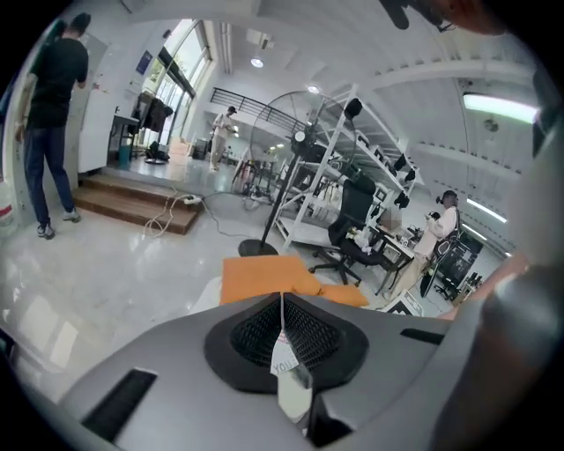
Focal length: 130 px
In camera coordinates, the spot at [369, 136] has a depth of 1.50 metres.
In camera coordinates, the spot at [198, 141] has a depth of 4.49 metres.
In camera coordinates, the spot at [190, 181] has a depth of 1.56 metres.
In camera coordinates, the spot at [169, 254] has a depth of 0.83 metres.
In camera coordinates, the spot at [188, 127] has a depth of 3.99 metres.
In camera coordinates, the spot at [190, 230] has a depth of 1.18 metres.
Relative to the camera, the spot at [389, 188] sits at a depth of 2.01 metres.
